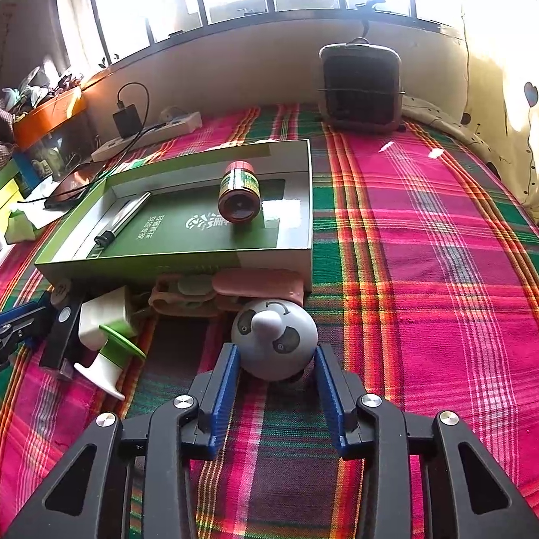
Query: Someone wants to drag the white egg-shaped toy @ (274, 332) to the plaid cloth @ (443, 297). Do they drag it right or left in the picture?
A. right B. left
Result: A
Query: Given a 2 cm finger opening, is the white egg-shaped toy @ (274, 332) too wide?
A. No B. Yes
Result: B
